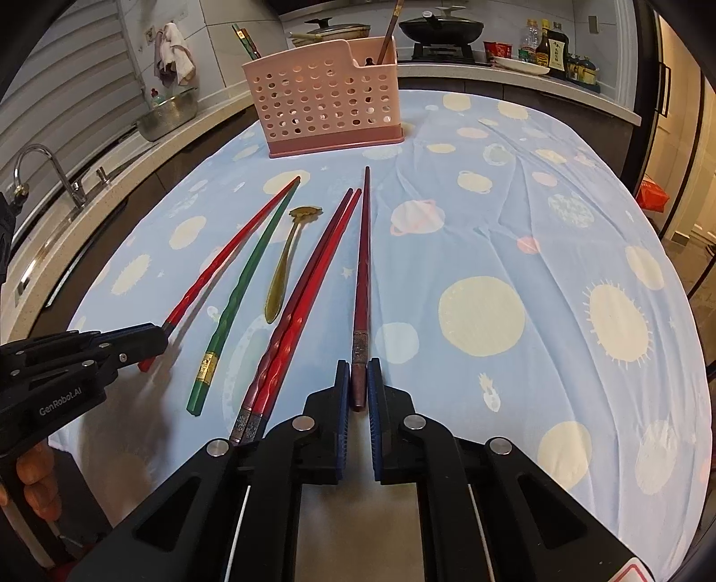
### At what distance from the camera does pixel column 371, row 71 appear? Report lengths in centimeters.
23.3 cm

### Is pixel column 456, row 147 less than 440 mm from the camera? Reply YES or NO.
YES

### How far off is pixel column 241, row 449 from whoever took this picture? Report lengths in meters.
0.070 m

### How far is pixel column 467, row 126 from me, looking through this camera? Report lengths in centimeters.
33.1 cm

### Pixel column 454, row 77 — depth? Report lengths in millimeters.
573 mm

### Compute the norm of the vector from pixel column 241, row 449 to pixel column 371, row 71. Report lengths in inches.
13.7 in

